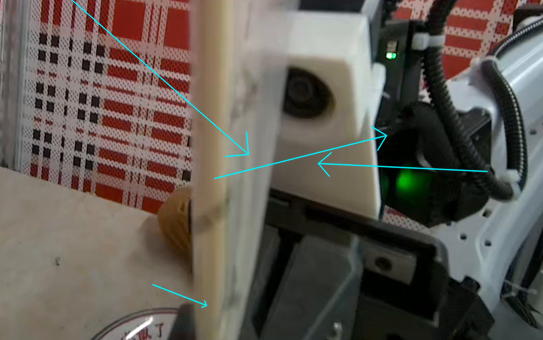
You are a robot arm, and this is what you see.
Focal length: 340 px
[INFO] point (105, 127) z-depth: 68.1 cm
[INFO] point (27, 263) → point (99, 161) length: 31.1 cm
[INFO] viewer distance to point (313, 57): 8.6 cm
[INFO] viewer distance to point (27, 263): 42.5 cm
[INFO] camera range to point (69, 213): 55.6 cm
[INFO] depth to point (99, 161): 70.1 cm
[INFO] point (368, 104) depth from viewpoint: 10.3 cm
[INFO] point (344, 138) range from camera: 9.9 cm
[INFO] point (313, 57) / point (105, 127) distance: 69.9 cm
